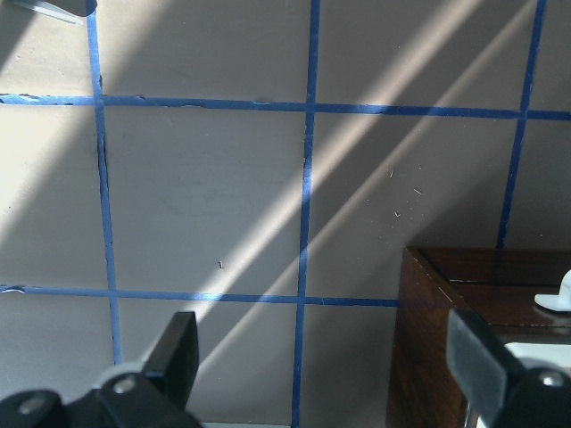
1. What is the depth value of point 78,95?
A) 0.821 metres
B) 0.463 metres
B) 0.463 metres
2. Taking depth into account, what's the distance between point 78,95 and point 385,96?
A) 0.678 metres
B) 0.341 metres
C) 1.348 metres
D) 2.682 metres
B) 0.341 metres
3. distance camera point 342,246
A) 0.507 metres
B) 0.949 metres
A) 0.507 metres
4. Point 101,44 nearer to the lens than point 268,367?
A) No
B) Yes
B) Yes
5. How much is the distance from point 243,16 to point 324,403?
A) 0.866 metres
B) 0.279 metres
C) 0.491 metres
C) 0.491 metres
6. Give the depth of point 385,96 relative to the camera.
A) 0.232 metres
B) 0.462 metres
C) 0.116 metres
D) 0.058 metres
B) 0.462 metres
7. How far into the scene is point 324,403, counting from the camera?
A) 0.880 metres
B) 0.563 metres
B) 0.563 metres
8. Camera-to-point 243,16 range?
A) 0.906 metres
B) 0.443 metres
C) 0.216 metres
B) 0.443 metres
